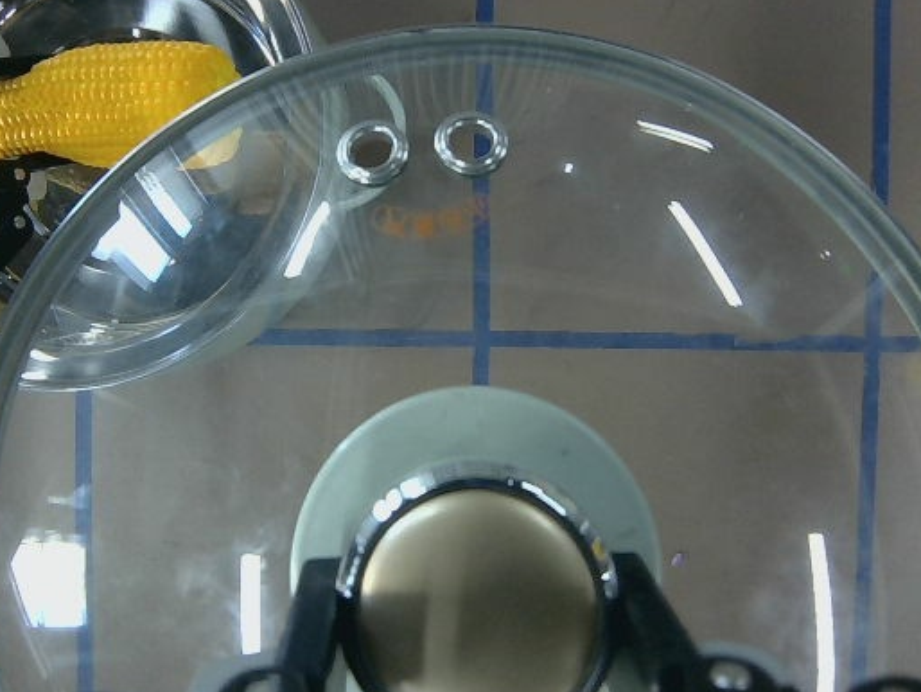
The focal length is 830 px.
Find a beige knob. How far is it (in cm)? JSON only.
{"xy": [482, 595], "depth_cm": 13.5}
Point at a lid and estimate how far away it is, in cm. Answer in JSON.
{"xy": [605, 317], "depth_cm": 48.1}
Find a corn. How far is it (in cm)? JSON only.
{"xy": [87, 105], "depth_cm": 33.3}
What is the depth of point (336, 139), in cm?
22.1
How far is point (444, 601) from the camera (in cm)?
13.5
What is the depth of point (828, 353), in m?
0.464
